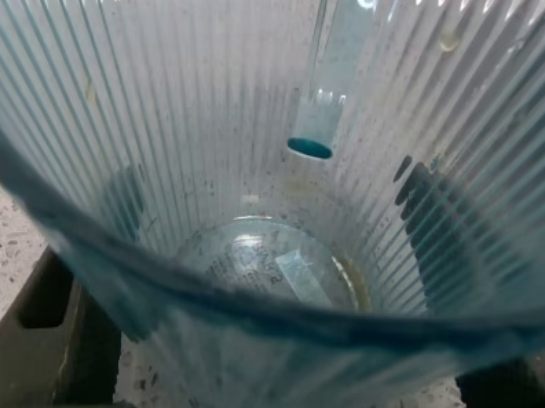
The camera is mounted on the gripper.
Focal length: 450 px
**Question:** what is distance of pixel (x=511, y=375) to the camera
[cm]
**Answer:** Pixel (x=511, y=375) sits about 7 cm away.

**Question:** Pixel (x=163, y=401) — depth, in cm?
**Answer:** Approximately 12 cm.

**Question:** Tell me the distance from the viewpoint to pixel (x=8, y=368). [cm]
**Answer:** I'd estimate 6 cm.

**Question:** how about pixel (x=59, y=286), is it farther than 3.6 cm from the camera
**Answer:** Yes.

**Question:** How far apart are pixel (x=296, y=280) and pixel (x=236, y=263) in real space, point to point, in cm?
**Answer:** Roughly 2 cm.

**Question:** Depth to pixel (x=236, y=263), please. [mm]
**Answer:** About 144 mm.

